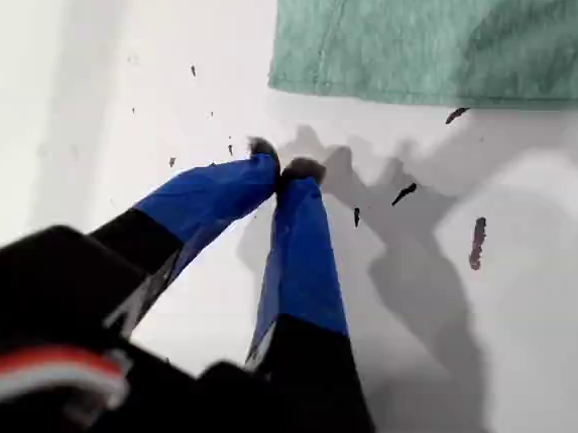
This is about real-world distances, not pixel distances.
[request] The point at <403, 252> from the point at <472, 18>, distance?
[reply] 7.6 cm.
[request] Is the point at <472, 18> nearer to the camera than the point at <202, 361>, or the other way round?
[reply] The point at <472, 18>.
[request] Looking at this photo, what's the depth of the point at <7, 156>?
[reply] 25.7 cm.
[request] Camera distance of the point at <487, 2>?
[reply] 14.4 cm.
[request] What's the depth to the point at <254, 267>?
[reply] 20.3 cm.
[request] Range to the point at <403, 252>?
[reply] 17.3 cm.
